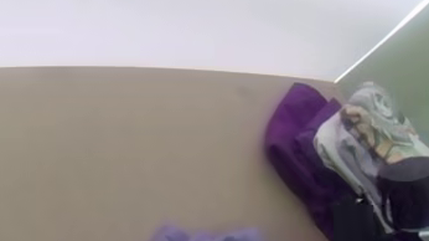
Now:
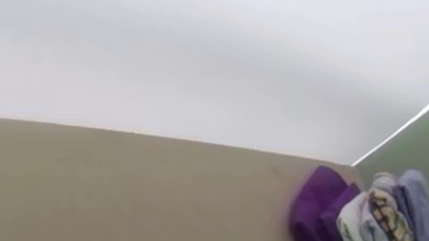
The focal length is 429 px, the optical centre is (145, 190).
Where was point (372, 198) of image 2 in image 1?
[345, 115]
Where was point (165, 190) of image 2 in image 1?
[121, 124]
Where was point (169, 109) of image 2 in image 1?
[124, 39]
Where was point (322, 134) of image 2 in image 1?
[297, 51]
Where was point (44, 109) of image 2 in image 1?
out of view
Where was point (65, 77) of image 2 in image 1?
[4, 19]
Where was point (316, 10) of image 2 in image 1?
out of view
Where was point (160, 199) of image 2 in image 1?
[115, 134]
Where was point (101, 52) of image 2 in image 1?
out of view
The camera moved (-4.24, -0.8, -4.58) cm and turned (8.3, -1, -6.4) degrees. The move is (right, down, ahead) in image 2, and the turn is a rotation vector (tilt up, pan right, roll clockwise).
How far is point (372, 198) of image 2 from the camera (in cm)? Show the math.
In image 1: (345, 115)
Lens distortion: too large to triangulate
Depth ≈ 60.2 cm
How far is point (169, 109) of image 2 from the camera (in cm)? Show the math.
In image 1: (124, 39)
Lens distortion: too large to triangulate
Depth ≈ 76.2 cm
